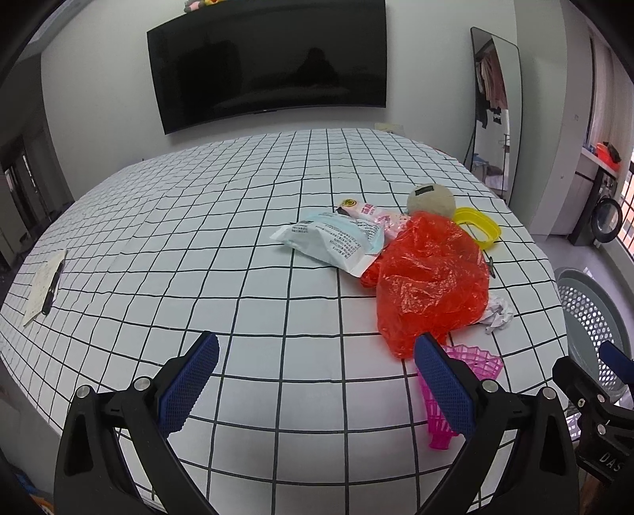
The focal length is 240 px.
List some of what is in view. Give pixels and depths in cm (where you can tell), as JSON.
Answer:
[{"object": "bed", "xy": [237, 246], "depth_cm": 27.9}, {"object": "pink mesh", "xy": [440, 415]}, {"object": "paper wad", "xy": [497, 317], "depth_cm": 16.4}]

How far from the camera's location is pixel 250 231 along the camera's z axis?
0.976 ft

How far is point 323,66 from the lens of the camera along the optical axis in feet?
3.300

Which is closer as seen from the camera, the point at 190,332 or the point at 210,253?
the point at 190,332

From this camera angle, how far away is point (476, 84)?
0.940 m

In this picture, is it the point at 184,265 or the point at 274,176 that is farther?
the point at 274,176

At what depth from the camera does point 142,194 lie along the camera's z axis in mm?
440

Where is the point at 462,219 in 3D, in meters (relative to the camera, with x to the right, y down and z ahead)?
(0.203, -0.064, 0.294)

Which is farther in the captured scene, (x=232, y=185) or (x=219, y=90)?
(x=219, y=90)

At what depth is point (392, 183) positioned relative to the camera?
1.228 feet

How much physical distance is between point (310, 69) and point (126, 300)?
1389 mm

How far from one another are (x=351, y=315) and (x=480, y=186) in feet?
1.288

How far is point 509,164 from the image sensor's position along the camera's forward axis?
121.9cm

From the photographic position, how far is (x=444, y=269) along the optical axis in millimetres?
139

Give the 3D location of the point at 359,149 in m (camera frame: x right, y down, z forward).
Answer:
(0.097, -0.266, 0.510)

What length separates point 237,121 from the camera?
4.146 feet

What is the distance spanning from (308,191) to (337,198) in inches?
1.87

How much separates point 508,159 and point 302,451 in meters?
1.908
